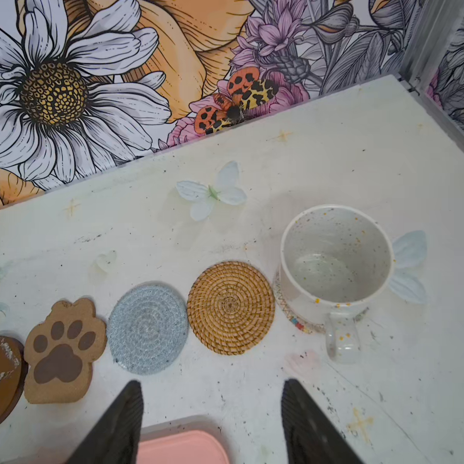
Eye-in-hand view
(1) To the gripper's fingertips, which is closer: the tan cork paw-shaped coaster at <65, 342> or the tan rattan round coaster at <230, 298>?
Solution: tan rattan round coaster
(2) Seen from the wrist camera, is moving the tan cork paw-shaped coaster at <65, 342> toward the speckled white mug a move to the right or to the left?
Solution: right
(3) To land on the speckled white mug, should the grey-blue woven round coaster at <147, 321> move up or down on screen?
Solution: up
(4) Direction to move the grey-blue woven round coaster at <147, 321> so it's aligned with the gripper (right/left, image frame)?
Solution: right
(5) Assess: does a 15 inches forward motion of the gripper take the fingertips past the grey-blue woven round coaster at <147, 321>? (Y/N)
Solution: Y
